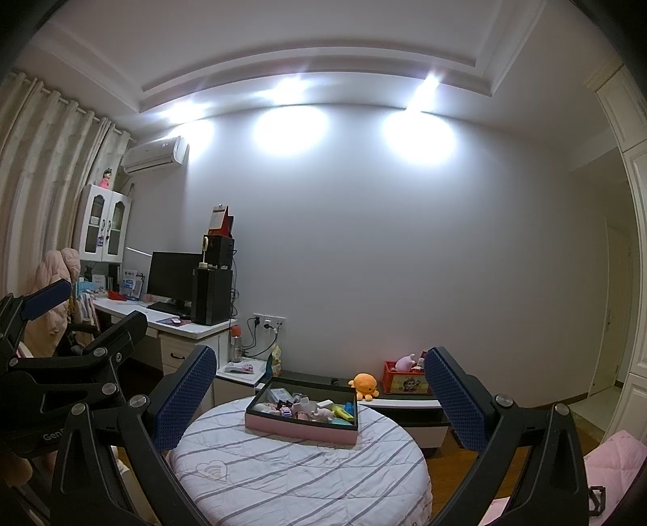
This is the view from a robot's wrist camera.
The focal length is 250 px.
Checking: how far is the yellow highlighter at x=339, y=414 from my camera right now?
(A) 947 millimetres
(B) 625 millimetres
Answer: B
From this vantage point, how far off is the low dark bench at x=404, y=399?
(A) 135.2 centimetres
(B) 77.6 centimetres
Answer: A
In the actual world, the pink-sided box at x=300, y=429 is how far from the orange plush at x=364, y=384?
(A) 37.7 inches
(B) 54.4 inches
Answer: A
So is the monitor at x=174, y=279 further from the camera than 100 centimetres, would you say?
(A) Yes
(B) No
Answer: A
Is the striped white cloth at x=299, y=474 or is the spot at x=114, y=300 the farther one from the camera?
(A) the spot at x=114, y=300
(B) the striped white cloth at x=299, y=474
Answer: A
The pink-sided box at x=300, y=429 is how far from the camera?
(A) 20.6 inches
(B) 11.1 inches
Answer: A
